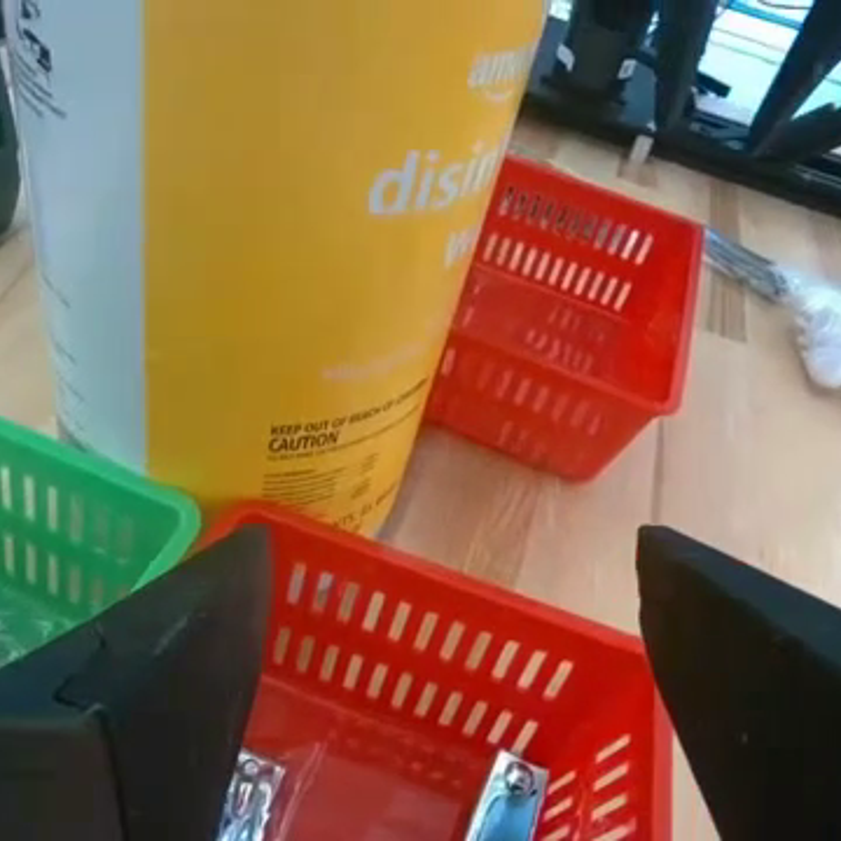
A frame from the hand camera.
Along the approach direction, how far is the red tray at <550, 281> past the fingertips? Roughly is fine. Tell me briefly. Answer: 297mm.
Along the approach direction, how far must the gripper still advance to reach the green tray at <57, 529>? Roughly is fine. Tell me briefly. Answer: Around 85mm to go.
Side offset from my fingertips to the green tray at <57, 529>? Roughly is fine. Tell me briefly. Answer: Maybe 102mm left.
How far do I shift left or right to line up with the red tray at <550, 281>? Roughly is fine. Tell me briefly. Answer: For the red tray at <550, 281>: 67mm right.
